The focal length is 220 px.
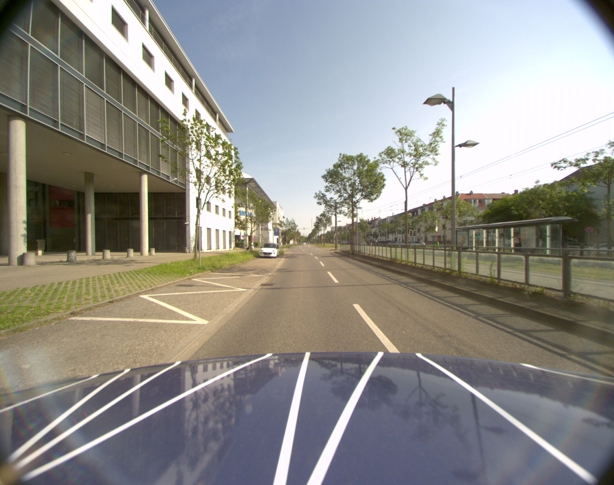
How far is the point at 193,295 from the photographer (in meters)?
6.91

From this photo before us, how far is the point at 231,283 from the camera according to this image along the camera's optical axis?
9.05 meters

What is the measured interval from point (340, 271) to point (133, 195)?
26.8 metres

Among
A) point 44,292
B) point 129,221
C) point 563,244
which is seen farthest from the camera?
point 129,221

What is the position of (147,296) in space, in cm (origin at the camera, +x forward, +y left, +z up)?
(654, 487, -157)

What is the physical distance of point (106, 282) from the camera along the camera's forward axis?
7557 mm

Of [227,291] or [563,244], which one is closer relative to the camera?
[227,291]

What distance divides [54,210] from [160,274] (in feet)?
93.1

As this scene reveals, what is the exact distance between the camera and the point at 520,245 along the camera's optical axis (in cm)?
1683

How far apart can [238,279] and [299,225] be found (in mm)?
53852

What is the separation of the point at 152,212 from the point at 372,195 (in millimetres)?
25139

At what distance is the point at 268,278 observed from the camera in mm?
10442

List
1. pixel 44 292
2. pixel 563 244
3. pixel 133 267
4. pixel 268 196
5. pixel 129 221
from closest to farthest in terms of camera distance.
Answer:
pixel 44 292 < pixel 133 267 < pixel 563 244 < pixel 129 221 < pixel 268 196

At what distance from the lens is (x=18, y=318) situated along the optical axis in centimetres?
427

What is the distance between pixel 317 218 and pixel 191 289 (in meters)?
57.5

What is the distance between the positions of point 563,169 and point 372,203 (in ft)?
42.8

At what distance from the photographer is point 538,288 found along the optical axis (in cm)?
550

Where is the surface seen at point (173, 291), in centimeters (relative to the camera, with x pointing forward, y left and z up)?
(731, 456, -159)

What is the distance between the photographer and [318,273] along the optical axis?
38.5 ft

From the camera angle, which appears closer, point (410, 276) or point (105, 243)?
point (410, 276)

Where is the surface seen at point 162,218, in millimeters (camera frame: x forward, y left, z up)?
(25252, 17085, 3038)

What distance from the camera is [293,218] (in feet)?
209

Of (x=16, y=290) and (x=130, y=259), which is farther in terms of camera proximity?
(x=130, y=259)
